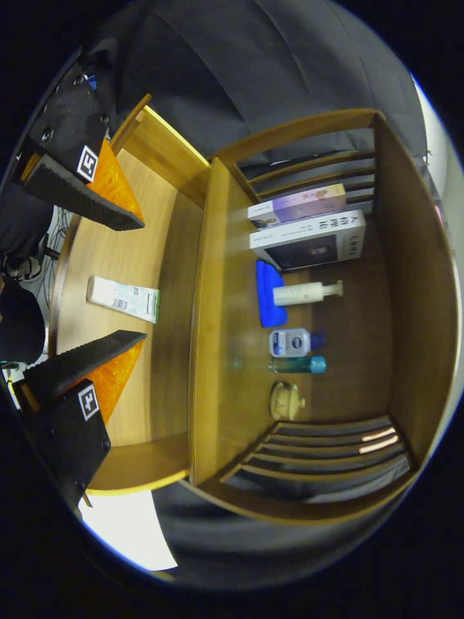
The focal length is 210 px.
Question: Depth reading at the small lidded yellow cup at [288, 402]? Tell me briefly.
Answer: 41.7 cm from the camera.

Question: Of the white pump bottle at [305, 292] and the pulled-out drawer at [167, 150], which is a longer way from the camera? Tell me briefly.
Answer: The farther one is the white pump bottle.

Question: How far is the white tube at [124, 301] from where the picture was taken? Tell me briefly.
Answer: I'd estimate 25.8 cm.

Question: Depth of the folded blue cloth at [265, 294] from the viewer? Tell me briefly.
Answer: About 42.3 cm from the camera.

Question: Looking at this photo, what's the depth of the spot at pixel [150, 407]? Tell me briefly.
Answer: 30.0 cm from the camera.

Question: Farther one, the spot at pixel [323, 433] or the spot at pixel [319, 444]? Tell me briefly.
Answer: The spot at pixel [323, 433] is deeper.

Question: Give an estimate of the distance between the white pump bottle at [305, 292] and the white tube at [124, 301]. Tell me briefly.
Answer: It comes to 39.8 cm.

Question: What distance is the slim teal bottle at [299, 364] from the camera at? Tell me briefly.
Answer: Approximately 41.8 cm.

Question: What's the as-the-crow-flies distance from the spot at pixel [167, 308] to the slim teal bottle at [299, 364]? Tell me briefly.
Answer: Straight line: 32.5 cm.

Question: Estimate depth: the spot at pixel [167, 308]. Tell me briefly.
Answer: Roughly 35.4 cm from the viewpoint.

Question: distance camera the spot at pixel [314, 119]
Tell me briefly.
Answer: 21.0 cm from the camera.

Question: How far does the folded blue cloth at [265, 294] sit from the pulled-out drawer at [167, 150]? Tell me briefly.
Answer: About 35.2 cm, straight-line.

